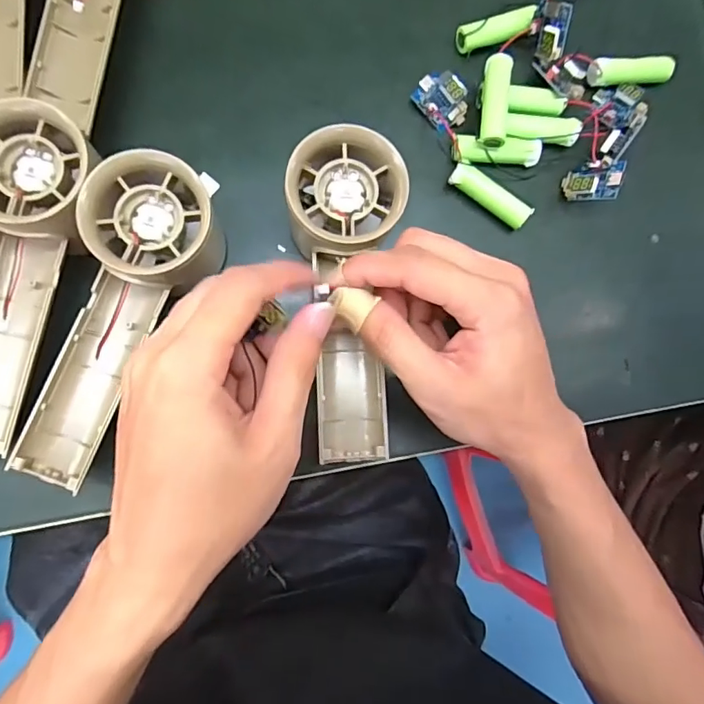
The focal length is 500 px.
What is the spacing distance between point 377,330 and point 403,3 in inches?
8.84

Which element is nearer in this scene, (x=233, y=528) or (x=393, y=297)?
(x=233, y=528)

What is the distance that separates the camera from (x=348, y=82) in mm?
305

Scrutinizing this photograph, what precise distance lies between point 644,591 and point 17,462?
1.059 feet

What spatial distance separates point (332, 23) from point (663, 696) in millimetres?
432

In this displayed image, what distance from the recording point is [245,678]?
1.101ft

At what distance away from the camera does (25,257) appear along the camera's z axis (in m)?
0.242

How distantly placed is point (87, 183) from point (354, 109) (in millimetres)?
162

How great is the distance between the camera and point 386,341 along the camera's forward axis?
215mm

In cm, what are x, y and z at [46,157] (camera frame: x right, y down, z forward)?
(-14.0, -8.9, 23.0)

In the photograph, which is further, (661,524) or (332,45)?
(661,524)

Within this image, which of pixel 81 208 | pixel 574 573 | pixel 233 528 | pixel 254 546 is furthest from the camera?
pixel 254 546

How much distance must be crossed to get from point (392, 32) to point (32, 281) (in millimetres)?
250

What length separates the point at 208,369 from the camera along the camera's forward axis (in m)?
0.175

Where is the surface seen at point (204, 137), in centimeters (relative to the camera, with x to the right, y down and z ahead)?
(-8.4, -12.2, 28.6)

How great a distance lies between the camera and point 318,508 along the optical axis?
433 millimetres

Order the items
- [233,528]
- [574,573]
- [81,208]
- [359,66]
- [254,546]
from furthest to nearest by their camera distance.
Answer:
[254,546] → [359,66] → [574,573] → [81,208] → [233,528]

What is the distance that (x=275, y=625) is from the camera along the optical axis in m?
0.371

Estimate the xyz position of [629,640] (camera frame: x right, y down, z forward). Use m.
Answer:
(0.150, 0.155, 0.271)

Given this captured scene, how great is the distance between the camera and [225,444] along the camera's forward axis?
0.177 meters

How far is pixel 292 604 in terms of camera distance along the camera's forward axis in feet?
1.269

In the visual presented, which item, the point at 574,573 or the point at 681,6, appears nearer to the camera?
the point at 574,573

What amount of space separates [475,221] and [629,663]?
26.4 centimetres
